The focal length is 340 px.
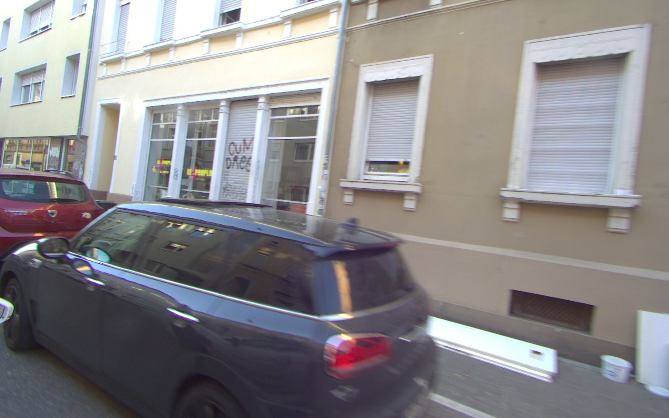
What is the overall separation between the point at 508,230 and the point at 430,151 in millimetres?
1582

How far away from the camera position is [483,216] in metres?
4.85

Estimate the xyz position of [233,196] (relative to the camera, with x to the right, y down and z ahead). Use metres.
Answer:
(-2.35, -0.49, 7.86)

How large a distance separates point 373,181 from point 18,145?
1674 cm

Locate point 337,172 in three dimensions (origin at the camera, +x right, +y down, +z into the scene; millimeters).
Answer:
(33, -787, 6180)

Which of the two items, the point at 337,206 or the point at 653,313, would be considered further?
the point at 337,206

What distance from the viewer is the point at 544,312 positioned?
446 cm

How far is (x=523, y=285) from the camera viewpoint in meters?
4.45

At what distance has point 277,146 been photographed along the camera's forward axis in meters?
7.81

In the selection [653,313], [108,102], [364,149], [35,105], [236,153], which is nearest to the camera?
[653,313]

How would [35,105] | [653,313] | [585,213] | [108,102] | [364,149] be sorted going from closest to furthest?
[653,313], [585,213], [364,149], [108,102], [35,105]

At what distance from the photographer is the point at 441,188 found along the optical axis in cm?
521

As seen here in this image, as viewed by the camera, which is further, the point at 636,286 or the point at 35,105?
the point at 35,105

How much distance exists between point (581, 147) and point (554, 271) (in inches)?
62.2

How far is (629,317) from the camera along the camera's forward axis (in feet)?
12.8

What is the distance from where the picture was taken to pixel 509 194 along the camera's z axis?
4604 millimetres

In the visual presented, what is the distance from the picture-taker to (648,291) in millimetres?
3817

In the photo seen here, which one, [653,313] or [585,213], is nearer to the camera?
[653,313]

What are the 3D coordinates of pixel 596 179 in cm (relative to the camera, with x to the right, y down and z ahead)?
(329, -47, 434)

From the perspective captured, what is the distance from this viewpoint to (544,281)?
4344 mm

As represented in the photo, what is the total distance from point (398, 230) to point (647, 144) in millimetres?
3193

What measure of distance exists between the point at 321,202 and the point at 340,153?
3.02ft

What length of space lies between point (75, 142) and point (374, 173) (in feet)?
36.7
